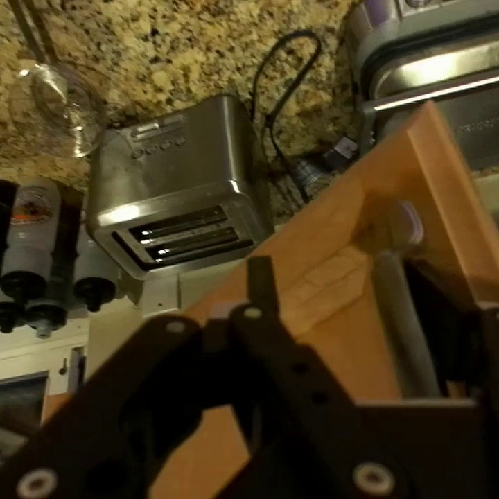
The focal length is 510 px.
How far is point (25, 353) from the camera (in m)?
0.990
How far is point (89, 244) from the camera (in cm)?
86.6
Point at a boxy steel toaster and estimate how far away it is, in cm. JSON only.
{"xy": [179, 188], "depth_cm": 71.3}
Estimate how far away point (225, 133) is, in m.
0.753
